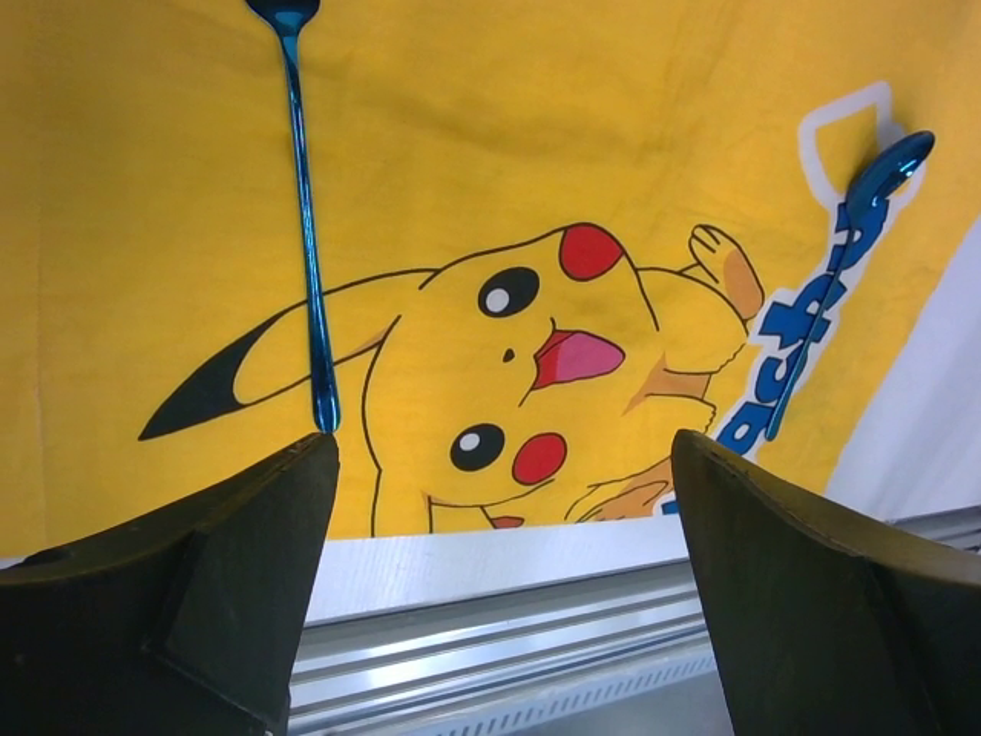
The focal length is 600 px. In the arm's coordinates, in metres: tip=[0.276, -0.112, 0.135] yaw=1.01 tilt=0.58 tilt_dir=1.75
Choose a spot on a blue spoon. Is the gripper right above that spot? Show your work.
Blue spoon: at (292, 23)
Spot straight below the gripper: (376, 289)
Offset right in the image ≈ -0.019 m
Offset up in the image ≈ 0.096 m
Image right, in the arm's axes = (cos(yaw), sin(yaw)) = (cos(1.01), sin(1.01)) = (0.532, 0.847)
Image up, in the arm's axes = (-sin(yaw), cos(yaw)) = (-0.847, 0.532)
Move = offset right * image right + offset up * image up = -0.019 * (0.532, 0.847) + 0.096 * (-0.847, 0.532) = (-0.091, 0.035) m
New position = tip + move = (0.276, -0.112) + (-0.091, 0.035) = (0.185, -0.077) m
Length of the move = sqrt((-0.091)^2 + 0.035^2) = 0.097 m
Lined up (within 0.02 m)? 0.097 >= 0.02, so no
